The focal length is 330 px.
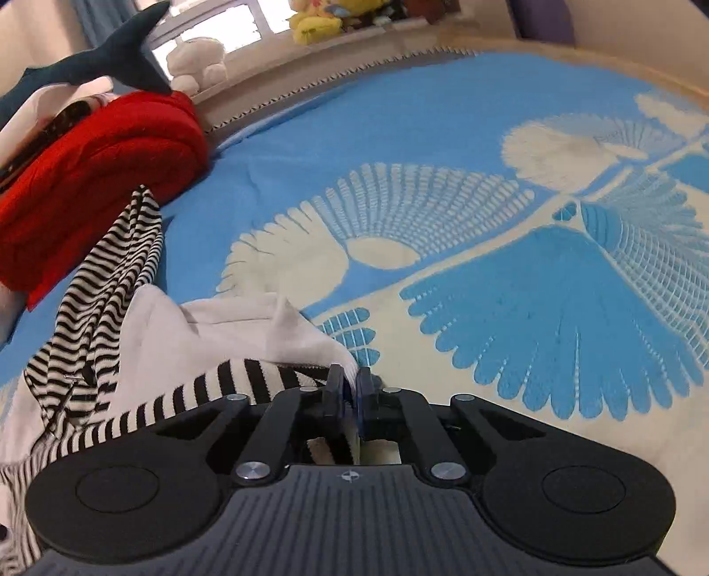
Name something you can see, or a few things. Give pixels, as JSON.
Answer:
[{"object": "shark plush", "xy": [111, 58]}]

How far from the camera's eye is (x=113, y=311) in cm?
27.9

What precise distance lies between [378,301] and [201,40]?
1146 mm

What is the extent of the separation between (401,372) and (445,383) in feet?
0.075

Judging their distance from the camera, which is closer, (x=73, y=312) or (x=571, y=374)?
(x=571, y=374)

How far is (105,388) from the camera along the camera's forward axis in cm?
21.5

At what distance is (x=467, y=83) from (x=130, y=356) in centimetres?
62.3

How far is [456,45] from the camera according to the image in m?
0.824

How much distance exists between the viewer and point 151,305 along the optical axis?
0.242 metres

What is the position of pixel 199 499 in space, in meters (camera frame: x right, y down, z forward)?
(-0.027, 0.035, 0.046)

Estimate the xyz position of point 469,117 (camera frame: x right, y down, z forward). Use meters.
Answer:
(0.147, -0.226, 0.356)

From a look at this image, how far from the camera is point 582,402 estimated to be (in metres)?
0.115

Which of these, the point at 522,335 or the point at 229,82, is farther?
the point at 229,82

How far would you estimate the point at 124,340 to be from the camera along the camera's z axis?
0.229m

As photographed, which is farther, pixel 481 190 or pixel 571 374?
pixel 481 190

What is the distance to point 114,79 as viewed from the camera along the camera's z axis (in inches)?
19.65

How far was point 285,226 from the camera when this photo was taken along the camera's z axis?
0.974ft

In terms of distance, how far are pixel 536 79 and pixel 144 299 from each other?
2.175 ft
